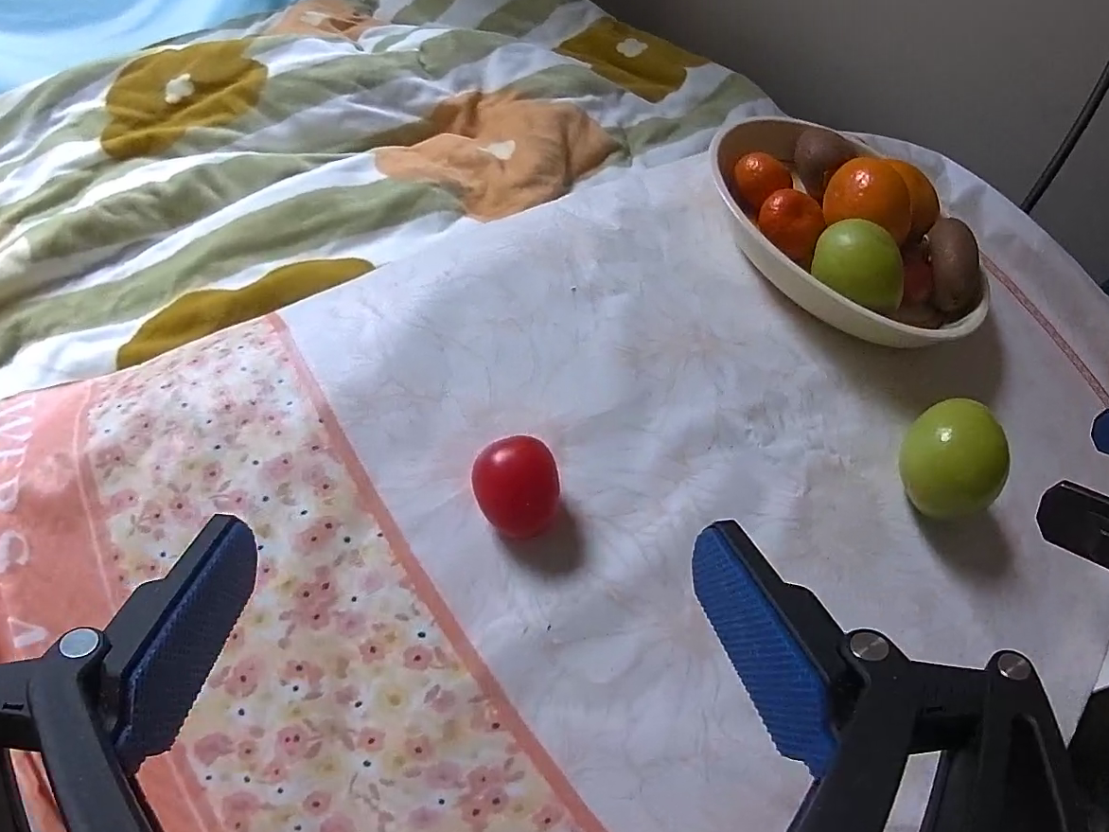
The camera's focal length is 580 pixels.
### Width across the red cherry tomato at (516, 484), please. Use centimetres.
3.0 cm

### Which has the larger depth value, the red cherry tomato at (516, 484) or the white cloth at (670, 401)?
the white cloth

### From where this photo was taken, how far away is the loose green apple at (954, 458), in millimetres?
175 mm

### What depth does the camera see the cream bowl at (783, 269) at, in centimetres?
25.0 cm

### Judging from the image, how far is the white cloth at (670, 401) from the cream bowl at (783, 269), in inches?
3.6 in

